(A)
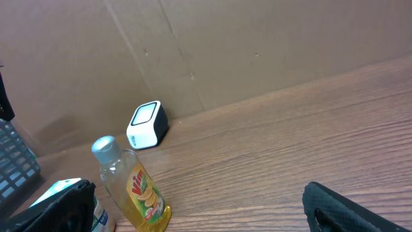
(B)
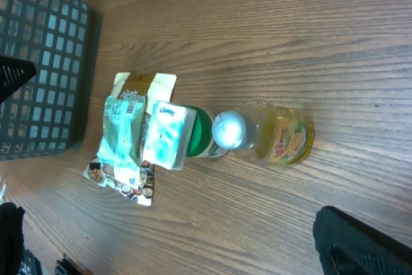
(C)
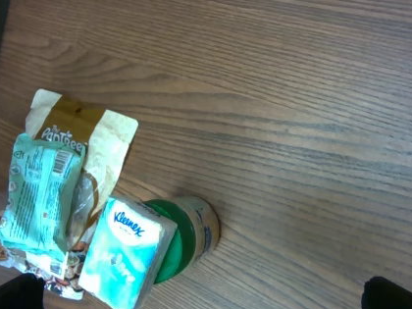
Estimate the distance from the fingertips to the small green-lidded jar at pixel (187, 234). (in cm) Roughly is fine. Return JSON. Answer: {"result_cm": 16}
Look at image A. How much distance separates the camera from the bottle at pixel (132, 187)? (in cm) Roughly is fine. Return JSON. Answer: {"result_cm": 28}
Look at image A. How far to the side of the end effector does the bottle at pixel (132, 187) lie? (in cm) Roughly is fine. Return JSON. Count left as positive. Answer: {"left_cm": 10}
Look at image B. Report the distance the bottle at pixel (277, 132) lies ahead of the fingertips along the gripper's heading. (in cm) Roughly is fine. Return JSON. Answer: {"result_cm": 16}
